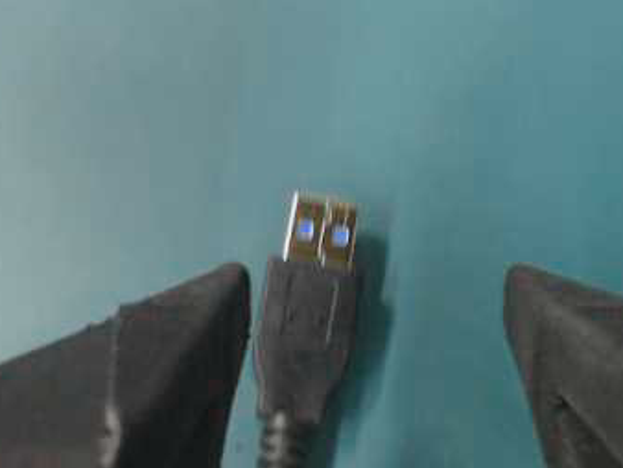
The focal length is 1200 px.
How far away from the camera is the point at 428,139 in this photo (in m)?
0.22

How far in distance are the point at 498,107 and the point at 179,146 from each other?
59mm

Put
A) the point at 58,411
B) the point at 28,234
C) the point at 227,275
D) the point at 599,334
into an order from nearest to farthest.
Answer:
the point at 58,411, the point at 599,334, the point at 227,275, the point at 28,234

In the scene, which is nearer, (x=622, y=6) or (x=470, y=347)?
(x=470, y=347)

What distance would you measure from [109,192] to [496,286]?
0.234 feet

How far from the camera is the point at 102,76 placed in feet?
0.75

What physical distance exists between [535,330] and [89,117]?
0.11 m

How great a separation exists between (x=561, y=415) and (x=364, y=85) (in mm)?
103

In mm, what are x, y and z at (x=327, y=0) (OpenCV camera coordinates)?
(3, -45, 233)

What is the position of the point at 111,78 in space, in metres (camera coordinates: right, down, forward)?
(-0.038, -0.030, 0.228)

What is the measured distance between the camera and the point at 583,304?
129mm

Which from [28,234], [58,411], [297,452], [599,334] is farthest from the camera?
[28,234]

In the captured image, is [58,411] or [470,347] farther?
[470,347]

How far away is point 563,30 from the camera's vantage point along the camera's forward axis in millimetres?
226

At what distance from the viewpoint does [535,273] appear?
0.14 m

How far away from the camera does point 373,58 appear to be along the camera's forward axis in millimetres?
227

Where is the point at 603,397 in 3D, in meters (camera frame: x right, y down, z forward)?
(0.029, 0.016, 0.118)

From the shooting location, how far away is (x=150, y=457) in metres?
0.11

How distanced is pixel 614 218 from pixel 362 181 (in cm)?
4.5

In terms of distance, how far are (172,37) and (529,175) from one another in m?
0.07

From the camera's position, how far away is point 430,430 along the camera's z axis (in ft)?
0.64

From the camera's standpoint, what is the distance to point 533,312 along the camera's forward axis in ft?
0.47

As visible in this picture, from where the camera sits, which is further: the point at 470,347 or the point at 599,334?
the point at 470,347
